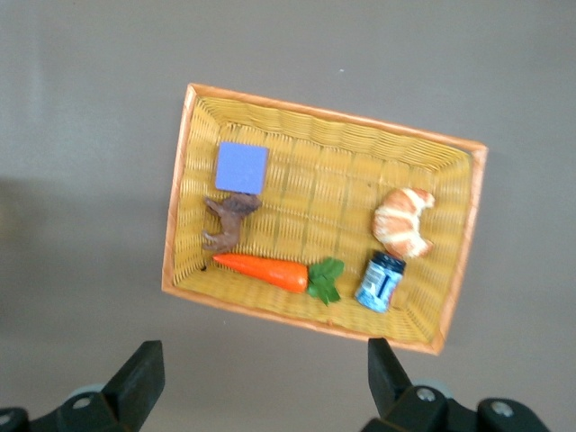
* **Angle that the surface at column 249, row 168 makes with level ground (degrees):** 6
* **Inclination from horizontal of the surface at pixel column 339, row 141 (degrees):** 68
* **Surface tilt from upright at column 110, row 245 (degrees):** 90
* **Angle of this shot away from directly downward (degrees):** 5
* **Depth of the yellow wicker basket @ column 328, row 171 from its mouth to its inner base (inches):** 2.7
